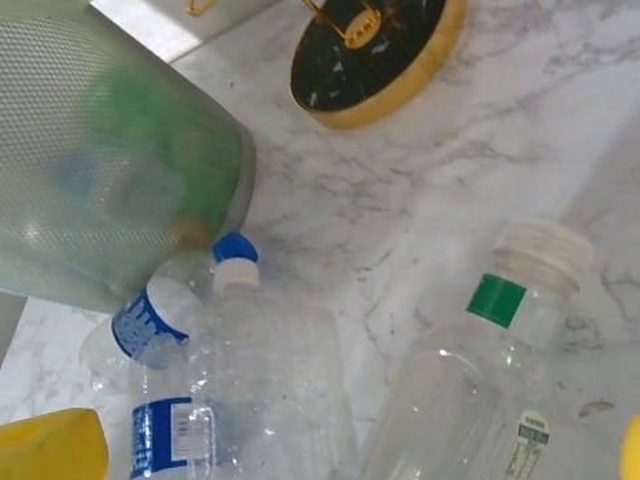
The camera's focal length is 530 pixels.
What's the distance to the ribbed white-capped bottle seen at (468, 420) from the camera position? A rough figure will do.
approx. 20 cm
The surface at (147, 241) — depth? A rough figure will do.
approx. 40 cm
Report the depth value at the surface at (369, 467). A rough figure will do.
approx. 21 cm
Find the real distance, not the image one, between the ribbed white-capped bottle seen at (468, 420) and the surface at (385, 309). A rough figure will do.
approx. 12 cm
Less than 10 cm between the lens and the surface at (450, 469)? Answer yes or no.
no
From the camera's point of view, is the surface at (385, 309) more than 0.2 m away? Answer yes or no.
yes
